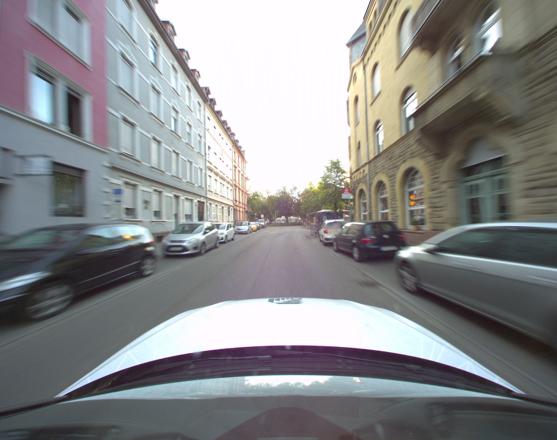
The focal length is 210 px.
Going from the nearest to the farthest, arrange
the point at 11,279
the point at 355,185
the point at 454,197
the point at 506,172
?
1. the point at 11,279
2. the point at 506,172
3. the point at 454,197
4. the point at 355,185

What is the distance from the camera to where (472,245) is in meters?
2.98

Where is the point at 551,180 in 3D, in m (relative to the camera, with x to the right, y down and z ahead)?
(6.21, -0.87, 4.81)

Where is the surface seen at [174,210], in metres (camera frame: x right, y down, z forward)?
(-8.90, -0.70, 17.13)

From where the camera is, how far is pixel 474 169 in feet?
28.3

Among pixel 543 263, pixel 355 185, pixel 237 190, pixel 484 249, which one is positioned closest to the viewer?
pixel 543 263

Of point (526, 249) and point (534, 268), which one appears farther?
point (526, 249)

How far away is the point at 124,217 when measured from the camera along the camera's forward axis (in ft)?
37.5

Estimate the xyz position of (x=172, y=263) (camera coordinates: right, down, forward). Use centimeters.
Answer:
(-429, 172, 816)

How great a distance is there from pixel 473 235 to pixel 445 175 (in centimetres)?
629

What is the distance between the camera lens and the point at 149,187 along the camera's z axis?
13.8 m

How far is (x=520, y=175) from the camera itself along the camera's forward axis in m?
5.42

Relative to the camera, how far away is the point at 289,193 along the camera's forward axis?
61299 millimetres

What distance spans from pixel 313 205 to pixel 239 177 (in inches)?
736

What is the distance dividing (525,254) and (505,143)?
548cm

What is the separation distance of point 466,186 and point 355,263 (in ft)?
16.1

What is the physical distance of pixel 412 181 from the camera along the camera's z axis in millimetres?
10576

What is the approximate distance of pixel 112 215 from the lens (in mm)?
10038

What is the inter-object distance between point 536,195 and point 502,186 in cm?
139

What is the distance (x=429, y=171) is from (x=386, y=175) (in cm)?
369

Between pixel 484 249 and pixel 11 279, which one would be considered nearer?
pixel 484 249

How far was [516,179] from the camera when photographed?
18.1 feet

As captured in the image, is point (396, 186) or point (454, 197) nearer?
point (454, 197)
